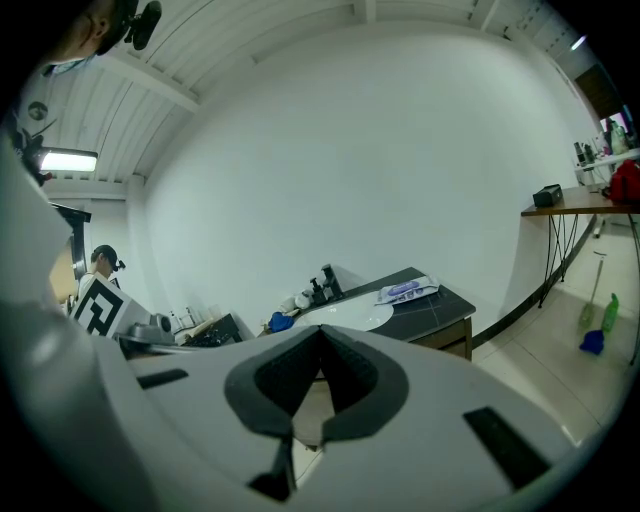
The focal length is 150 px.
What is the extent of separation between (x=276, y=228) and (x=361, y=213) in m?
0.464

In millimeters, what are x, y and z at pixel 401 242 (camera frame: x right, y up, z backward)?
(405, 58, -707)

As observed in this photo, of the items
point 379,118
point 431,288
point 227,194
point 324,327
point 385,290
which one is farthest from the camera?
point 227,194

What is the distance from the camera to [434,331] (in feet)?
0.911

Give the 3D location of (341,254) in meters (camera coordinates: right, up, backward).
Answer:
(0.106, -0.002, -0.775)

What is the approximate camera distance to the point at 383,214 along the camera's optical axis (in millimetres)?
709

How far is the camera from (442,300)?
1.156 feet

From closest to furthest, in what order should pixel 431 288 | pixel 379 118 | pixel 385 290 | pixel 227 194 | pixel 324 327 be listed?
pixel 324 327 < pixel 431 288 < pixel 385 290 < pixel 379 118 < pixel 227 194

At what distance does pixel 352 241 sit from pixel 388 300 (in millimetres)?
363

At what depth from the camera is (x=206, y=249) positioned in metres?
0.937

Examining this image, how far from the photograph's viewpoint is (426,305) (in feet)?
1.227

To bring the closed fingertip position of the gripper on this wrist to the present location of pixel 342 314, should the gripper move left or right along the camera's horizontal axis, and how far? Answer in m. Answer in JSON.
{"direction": "right", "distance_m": 0.112}

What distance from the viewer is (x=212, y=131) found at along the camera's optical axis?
81.6 centimetres

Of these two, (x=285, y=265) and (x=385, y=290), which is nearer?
(x=385, y=290)

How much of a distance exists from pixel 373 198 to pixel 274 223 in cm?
54.5

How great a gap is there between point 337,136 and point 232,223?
2.640 ft

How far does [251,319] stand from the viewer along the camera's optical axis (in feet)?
3.082

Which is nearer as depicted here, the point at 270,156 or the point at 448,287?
the point at 448,287

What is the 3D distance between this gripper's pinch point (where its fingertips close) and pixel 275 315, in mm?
680

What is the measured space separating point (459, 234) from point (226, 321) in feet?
5.072

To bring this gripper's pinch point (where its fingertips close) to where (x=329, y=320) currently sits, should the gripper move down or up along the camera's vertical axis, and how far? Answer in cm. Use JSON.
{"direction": "down", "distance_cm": 27.9}

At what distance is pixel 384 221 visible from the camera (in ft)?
2.338

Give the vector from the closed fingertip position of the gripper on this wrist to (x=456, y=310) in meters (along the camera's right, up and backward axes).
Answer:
(0.345, -0.088, -0.183)

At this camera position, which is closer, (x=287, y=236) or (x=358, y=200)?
(x=358, y=200)

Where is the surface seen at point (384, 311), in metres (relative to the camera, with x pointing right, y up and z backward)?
(0.206, -0.187, -0.453)

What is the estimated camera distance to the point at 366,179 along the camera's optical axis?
70.4cm

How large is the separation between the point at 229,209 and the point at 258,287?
1.743 feet
